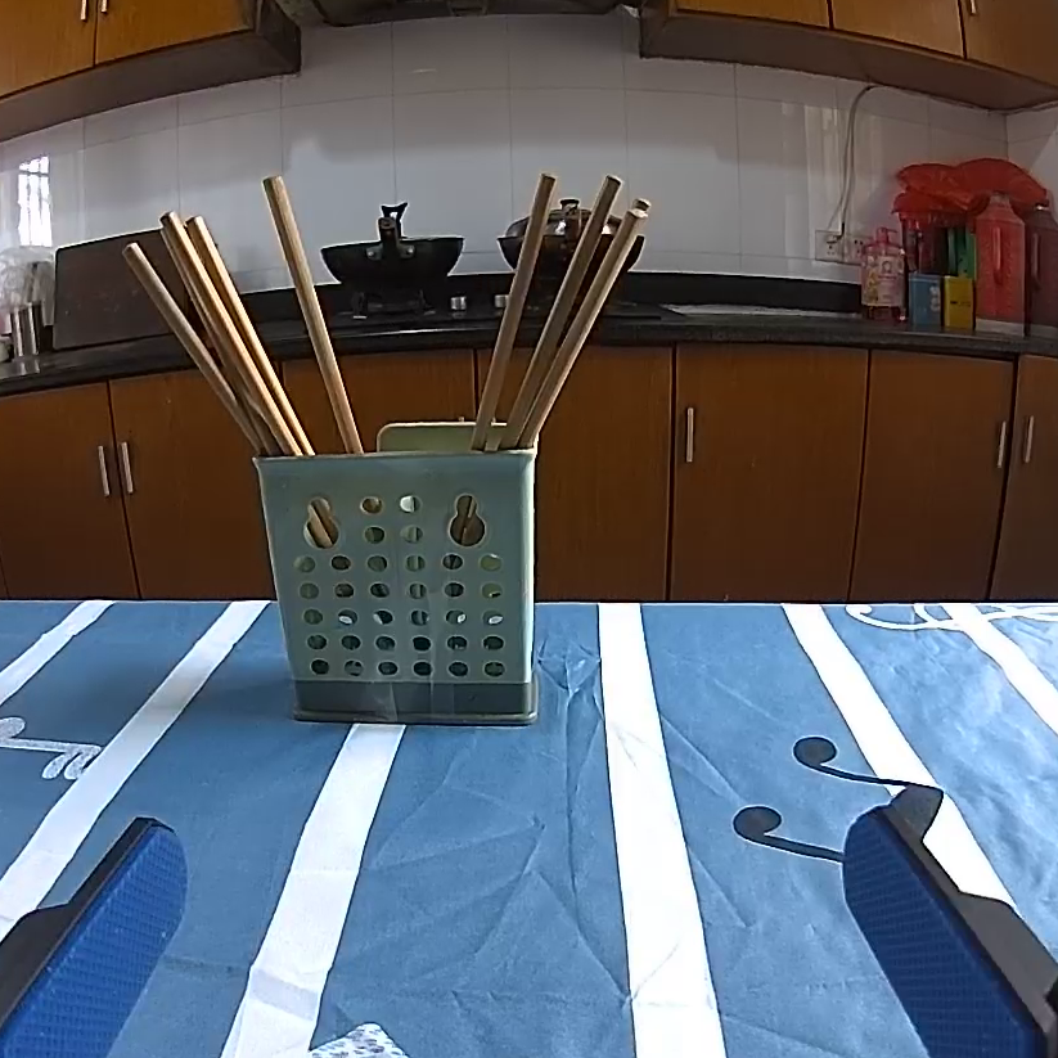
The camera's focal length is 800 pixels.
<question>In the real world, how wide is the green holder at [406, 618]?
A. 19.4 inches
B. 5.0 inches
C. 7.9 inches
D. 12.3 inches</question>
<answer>B. 5.0 inches</answer>
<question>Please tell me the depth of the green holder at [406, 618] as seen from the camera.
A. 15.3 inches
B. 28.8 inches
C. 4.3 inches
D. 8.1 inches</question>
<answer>A. 15.3 inches</answer>
